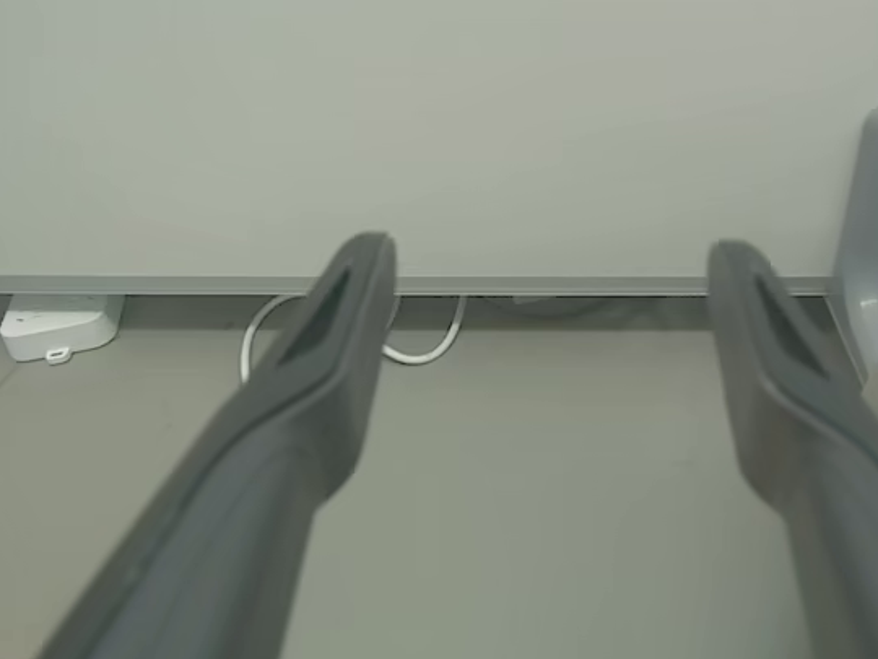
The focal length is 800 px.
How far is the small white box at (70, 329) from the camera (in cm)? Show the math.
Real size ~ 10.0 cm
Opposite edges: (0, 329), (117, 329)
Size in the image = 117 - 0 = 117 px
Distance from the camera = focal length * real size / size in the image = 800 * 10.0 / 117 = 68.4 cm
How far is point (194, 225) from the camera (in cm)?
64.7
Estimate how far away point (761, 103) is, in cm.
56.3
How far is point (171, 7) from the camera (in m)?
0.537
